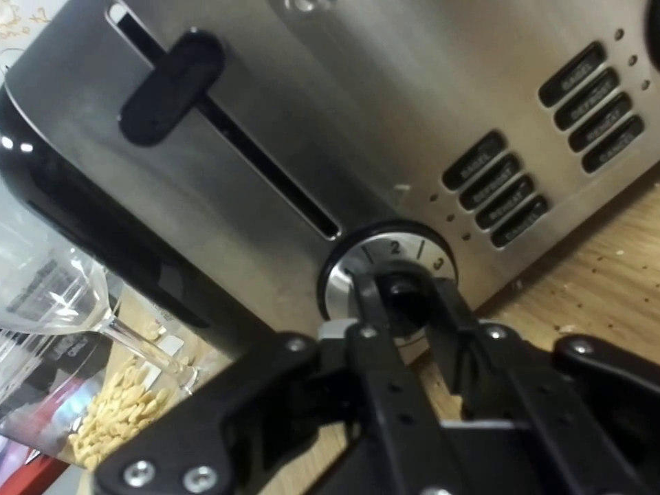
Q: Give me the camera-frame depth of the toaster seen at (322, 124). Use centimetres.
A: 16 centimetres or so.
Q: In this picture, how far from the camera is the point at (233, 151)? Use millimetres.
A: About 154 millimetres from the camera.
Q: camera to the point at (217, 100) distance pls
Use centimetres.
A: Looks like 15 centimetres.
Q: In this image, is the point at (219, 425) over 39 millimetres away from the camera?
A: yes
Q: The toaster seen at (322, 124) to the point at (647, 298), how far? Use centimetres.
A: 12 centimetres
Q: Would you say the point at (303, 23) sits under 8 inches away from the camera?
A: yes
